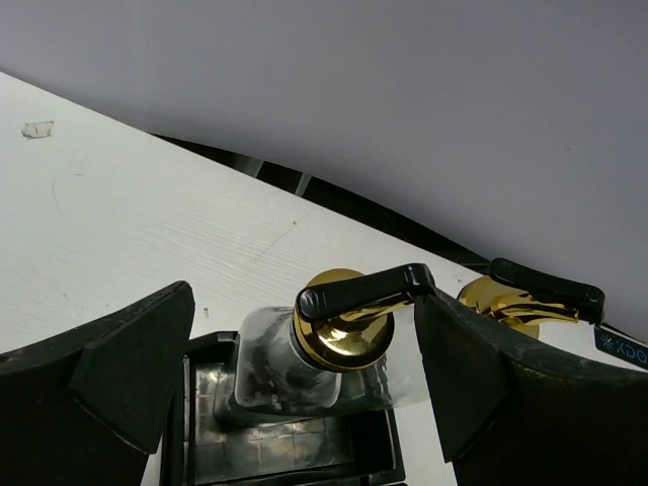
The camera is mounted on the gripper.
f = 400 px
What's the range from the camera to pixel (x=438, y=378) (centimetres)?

11.9 cm

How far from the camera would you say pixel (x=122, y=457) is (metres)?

0.096 m

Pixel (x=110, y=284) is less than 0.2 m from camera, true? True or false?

False

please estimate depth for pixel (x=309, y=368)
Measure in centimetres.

16.5 cm

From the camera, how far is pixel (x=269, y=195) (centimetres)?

46.6 cm

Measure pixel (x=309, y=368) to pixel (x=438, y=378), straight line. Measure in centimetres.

6.2 cm

